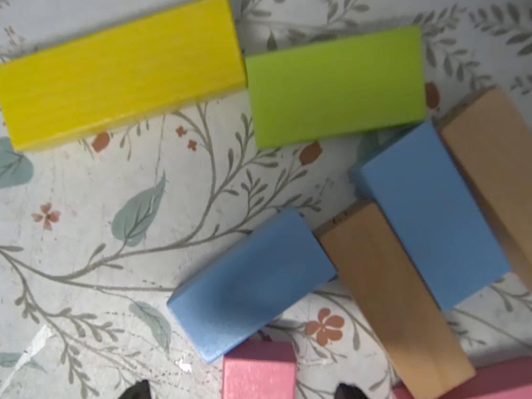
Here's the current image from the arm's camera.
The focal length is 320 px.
Query: What is the maximum extent of the light blue block near 277,264? I need it in cm. No need to be exact. Write numbers in words.
Result: six centimetres
Query: Estimate the light blue block near 277,264's real width, not how big it looks in the image. I need it in cm. No need to be exact. Write numbers in words.
Result: three centimetres
Query: From the camera, how far is the light blue block near 277,264? I need it in cm. No need to be exact. Write numbers in words.
Result: twelve centimetres
Query: How far back from the lens is the yellow block near 165,61? I need it in cm. No need to be exact. Write numbers in words.
Result: eleven centimetres
Query: how long the yellow block near 165,61 in real life
I need it in cm. No need to be exact. Write numbers in words.
Result: nine centimetres
